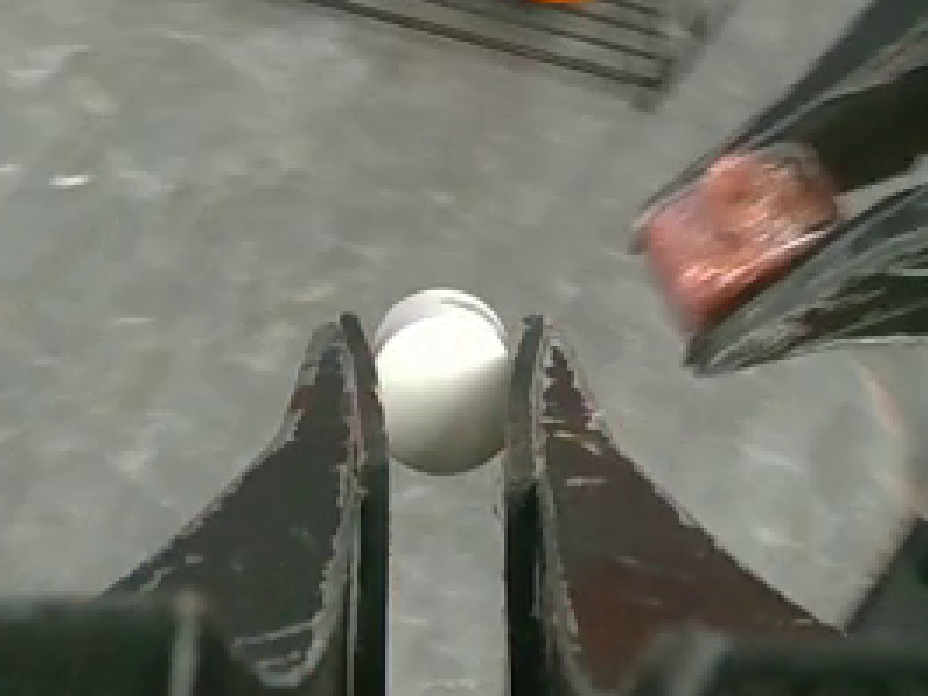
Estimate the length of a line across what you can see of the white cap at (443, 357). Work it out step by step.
Physical span: about 1.9 cm
Endpoints: (437, 288), (454, 472)
Span in the image = sqrt((454 - 437)^2 + (472 - 288)^2) = 185 px
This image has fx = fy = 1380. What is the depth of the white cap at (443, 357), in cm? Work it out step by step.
Distance = focal length * physical span / span in the image = 1380 * 1.9 / 185 = 14.2 cm
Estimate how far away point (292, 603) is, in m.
0.081
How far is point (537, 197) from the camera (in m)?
0.631
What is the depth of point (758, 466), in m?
0.599
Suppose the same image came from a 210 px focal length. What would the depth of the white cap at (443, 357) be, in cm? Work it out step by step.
Distance = focal length * physical span / span in the image = 210 * 1.9 / 185 = 2.2 cm
